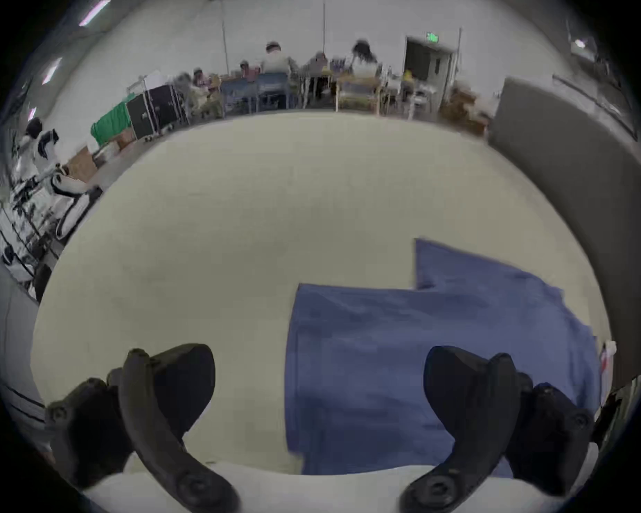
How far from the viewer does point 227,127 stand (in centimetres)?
68.6

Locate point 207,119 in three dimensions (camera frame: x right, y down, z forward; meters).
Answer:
(-2.070, -2.488, 2.613)

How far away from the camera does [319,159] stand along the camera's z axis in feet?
1.335

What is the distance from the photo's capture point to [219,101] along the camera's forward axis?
2.408 metres

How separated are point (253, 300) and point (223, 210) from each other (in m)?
0.185

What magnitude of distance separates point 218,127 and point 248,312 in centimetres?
94.5

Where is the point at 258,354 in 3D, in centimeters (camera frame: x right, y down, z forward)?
(-6.3, 9.9, 17.8)

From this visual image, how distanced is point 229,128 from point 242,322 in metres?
0.830

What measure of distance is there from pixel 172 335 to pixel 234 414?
0.394 ft

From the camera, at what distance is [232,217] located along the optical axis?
0.972 ft

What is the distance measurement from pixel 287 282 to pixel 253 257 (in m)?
0.060

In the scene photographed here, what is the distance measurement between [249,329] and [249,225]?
156 mm

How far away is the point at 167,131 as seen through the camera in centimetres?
330.8

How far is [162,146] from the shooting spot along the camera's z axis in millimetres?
699

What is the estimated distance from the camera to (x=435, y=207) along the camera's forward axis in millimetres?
305

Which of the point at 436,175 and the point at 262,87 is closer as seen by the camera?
the point at 436,175

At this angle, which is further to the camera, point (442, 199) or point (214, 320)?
point (442, 199)

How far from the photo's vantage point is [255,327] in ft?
0.640

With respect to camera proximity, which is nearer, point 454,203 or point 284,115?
point 454,203

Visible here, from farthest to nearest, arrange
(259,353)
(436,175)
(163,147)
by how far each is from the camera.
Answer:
(163,147), (436,175), (259,353)

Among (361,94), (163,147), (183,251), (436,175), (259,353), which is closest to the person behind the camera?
(259,353)

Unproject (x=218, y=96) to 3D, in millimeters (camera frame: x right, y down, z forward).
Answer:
(-1736, -2684, 2295)

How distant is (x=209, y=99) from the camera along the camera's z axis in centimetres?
224.8
